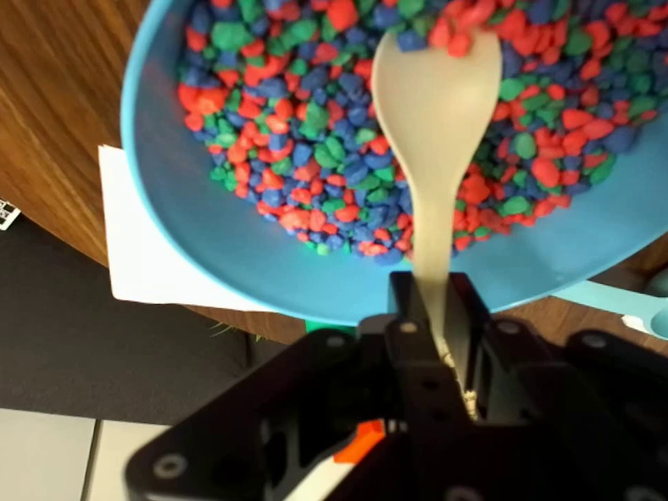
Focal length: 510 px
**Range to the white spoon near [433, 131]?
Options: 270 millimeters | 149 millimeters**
149 millimeters

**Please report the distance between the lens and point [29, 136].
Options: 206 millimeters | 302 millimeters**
206 millimeters

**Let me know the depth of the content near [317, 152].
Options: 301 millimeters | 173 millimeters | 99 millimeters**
173 millimeters

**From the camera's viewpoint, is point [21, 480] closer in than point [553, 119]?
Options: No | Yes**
No

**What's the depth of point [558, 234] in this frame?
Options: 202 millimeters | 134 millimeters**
202 millimeters

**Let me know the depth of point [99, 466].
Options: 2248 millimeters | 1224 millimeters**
1224 millimeters

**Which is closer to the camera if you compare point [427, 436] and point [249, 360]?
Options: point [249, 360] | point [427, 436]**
point [427, 436]

